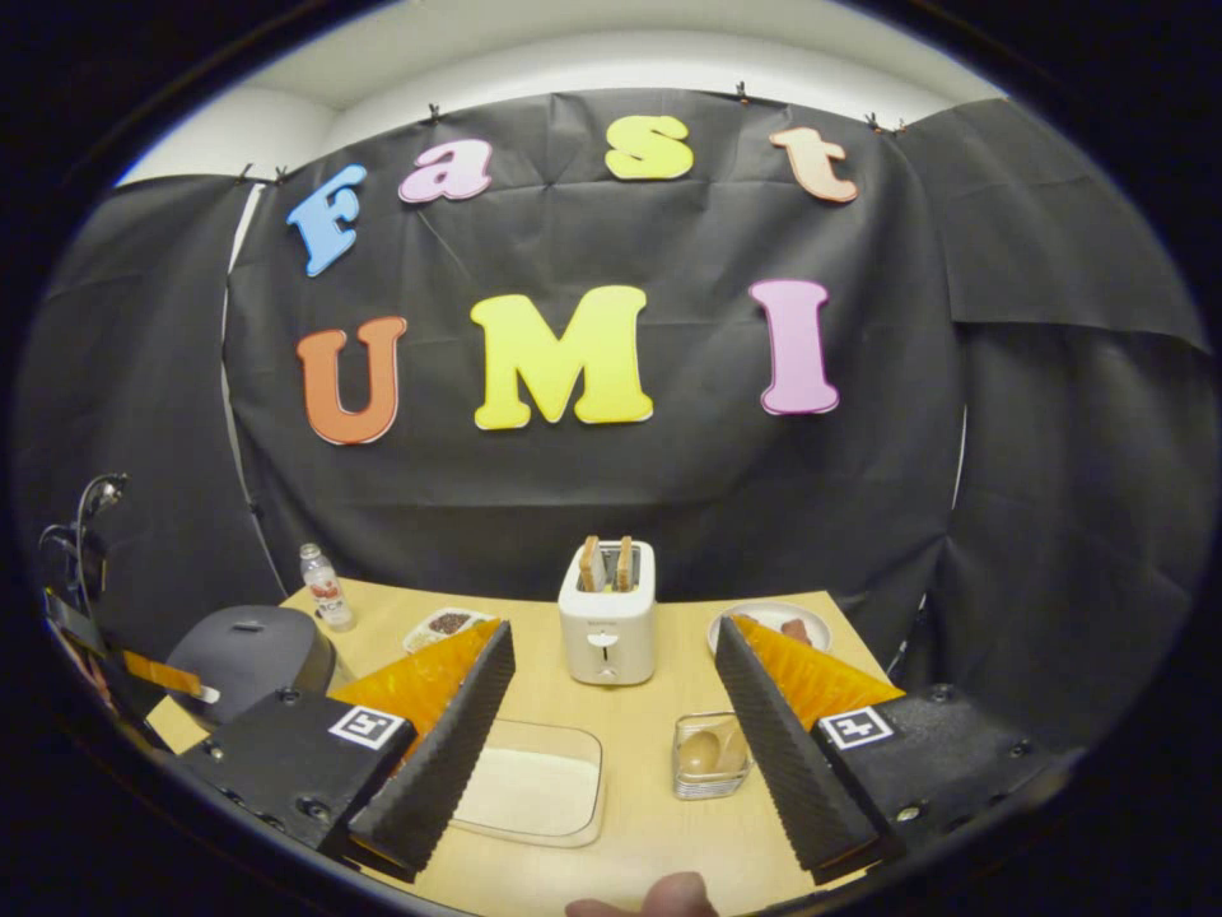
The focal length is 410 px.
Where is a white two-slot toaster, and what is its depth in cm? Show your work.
Position in the image: (607, 618)
Edges: (560, 613), (652, 613)
Apparent size = 652 - 560 = 92 px
True size: about 11.6 cm
Depth = focal length * true size / apparent size = 410 * 11.6 / 92 = 51.7 cm
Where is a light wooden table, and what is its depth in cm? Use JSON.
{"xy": [665, 713], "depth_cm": 45.4}
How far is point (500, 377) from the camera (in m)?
0.803
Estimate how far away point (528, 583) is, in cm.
87.3
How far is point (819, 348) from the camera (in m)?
0.739
